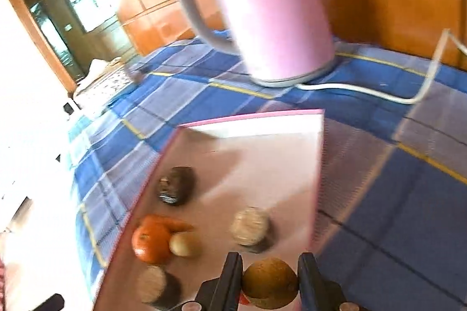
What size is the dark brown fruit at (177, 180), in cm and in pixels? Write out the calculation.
Real size ≈ 4.1 cm
Edges: (177, 166), (177, 205)
Apparent size = 205 - 166 = 39 px
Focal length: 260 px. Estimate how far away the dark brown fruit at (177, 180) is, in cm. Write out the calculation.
Distance from the camera = focal length × real size / apparent size = 260 × 4.1 / 39 = 27.3 cm
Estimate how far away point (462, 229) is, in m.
0.170
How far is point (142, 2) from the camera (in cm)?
74.6
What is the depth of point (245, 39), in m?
0.305
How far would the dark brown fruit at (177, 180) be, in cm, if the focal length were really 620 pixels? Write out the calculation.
Distance from the camera = focal length × real size / apparent size = 620 × 4.1 / 39 = 65.2 cm
